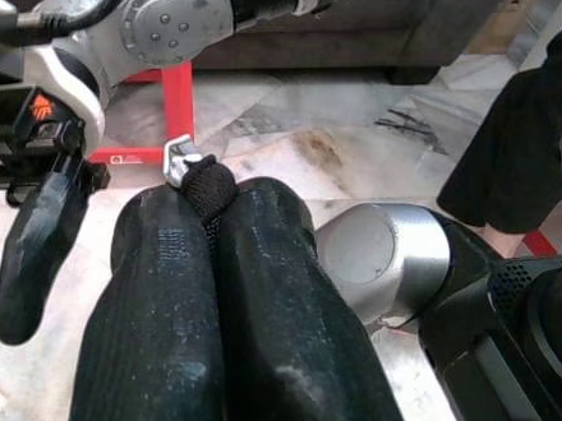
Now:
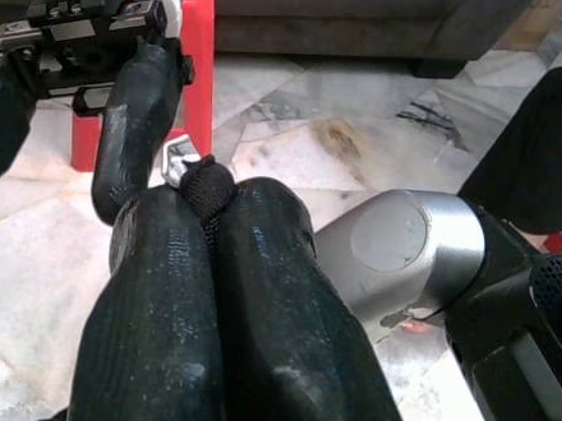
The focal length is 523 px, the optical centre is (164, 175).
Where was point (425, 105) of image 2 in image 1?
[403, 111]
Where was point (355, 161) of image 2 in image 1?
[337, 170]
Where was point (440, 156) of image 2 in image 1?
[419, 160]
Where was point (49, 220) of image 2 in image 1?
hidden
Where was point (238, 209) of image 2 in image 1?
on the gripper
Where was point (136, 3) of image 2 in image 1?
moved
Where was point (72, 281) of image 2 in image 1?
[63, 305]
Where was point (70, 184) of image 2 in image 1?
hidden
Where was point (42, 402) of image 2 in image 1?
out of view
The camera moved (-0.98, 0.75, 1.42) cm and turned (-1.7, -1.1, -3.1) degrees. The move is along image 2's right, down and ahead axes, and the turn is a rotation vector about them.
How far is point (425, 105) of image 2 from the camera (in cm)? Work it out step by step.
In image 1: (403, 111)
Lens distortion: small
Without the rotation = (403, 111) rotated by (1.7, 1.1, 3.1) degrees = (420, 108)
Disparity in x = 420 − 425 = -5 px, too small to triangulate
Estimated depth ≈ 144.2 cm
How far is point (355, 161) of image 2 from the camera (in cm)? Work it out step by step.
In image 1: (337, 170)
Lens distortion: small
Without the rotation = (337, 170) rotated by (1.7, 1.1, 3.1) degrees = (349, 164)
Disparity in x = 349 − 355 = -6 px, too small to triangulate
Estimated depth ≈ 128.9 cm
